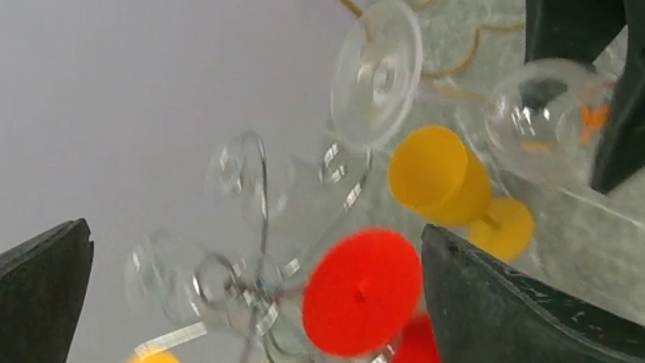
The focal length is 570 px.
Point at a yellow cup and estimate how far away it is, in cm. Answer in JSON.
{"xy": [440, 186], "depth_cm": 54.0}
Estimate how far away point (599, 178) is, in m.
0.289
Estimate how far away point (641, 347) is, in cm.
7.3
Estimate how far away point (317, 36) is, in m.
0.884
